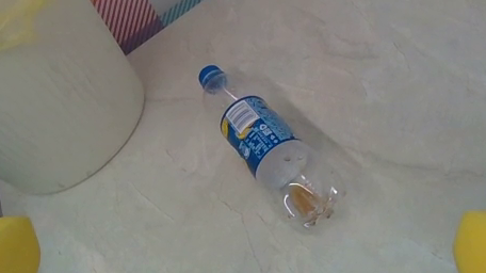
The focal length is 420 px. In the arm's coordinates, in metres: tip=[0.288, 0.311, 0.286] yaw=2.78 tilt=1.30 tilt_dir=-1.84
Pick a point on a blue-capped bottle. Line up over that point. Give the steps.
Blue-capped bottle: pixel (264, 141)
Spot straight below the gripper: below the picture
Gap right in the picture ≈ -0.047 m
Gap up in the picture ≈ 0.196 m
Picture right, in the arm's axes = (cos(yaw), sin(yaw)) = (cos(2.78), sin(2.78)) = (-0.935, 0.354)
Picture up, in the arm's axes = (-sin(yaw), cos(yaw)) = (-0.354, -0.935)
Move = gap right × picture right + gap up × picture up = -0.047 × (-0.935, 0.354) + 0.196 × (-0.354, -0.935) = (-0.025, -0.200) m
Goal = tip + move = (0.288, 0.311) + (-0.025, -0.200) = (0.263, 0.111) m
Distance to move = √((-0.025)² + (-0.200)²) = 0.202 m
Already lined up (within 0.02 m)? 0.202 ≥ 0.02, so no
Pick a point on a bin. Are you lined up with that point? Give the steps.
Bin: pixel (20, 110)
Spot straight below the gripper: below the picture
Gap right in the picture ≈ -0.283 m
Gap up in the picture ≈ 0.244 m
Picture right, in the arm's axes = (cos(yaw), sin(yaw)) = (cos(2.78), sin(2.78)) = (-0.935, 0.354)
Picture up, in the arm's axes = (-sin(yaw), cos(yaw)) = (-0.354, -0.935)
Move = gap right × picture right + gap up × picture up = -0.283 × (-0.935, 0.354) + 0.244 × (-0.354, -0.935) = (0.178, -0.328) m
Goal = tip + move = (0.288, 0.311) + (0.178, -0.328) = (0.466, -0.017) m
Distance to move = √(0.178² + (-0.328)²) = 0.373 m
Lined up (within 0.02 m)? 0.373 ≥ 0.02, so no
